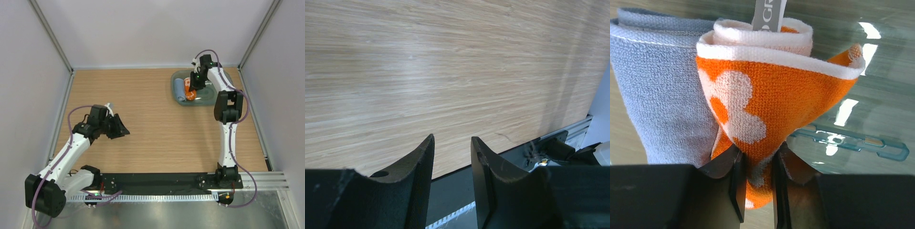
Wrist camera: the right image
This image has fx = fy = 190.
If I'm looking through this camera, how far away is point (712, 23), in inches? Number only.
4.6
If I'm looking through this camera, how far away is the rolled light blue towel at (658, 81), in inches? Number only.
4.4
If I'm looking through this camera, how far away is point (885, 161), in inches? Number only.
6.5
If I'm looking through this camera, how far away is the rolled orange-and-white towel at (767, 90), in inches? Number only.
3.3
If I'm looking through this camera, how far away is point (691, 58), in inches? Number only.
4.3
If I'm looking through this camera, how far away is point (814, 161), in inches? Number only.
7.3
